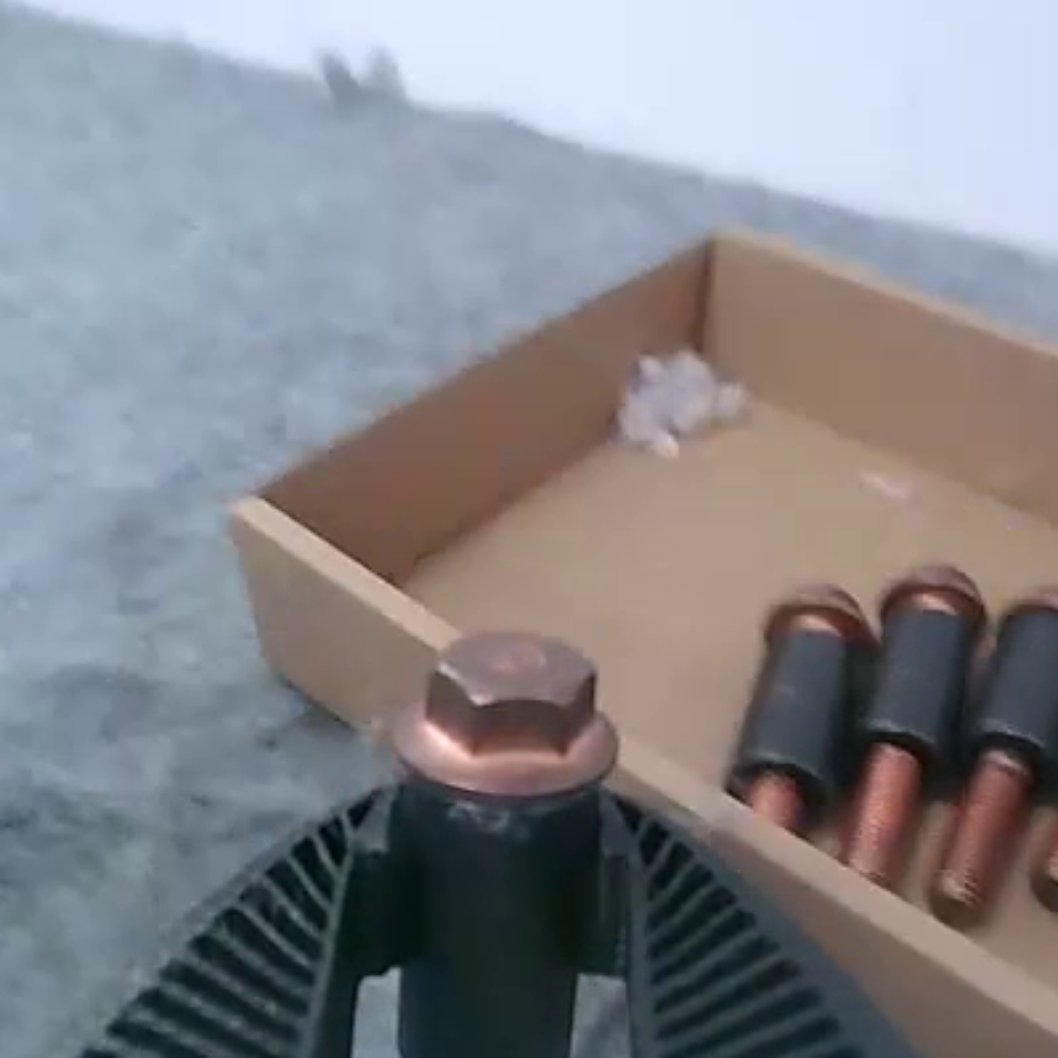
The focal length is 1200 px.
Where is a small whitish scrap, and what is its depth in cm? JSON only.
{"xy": [680, 399], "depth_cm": 31.3}
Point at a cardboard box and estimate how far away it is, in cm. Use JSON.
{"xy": [916, 433], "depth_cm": 30.0}
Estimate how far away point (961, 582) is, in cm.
24.1
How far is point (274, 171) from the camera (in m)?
0.446
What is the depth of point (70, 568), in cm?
27.6
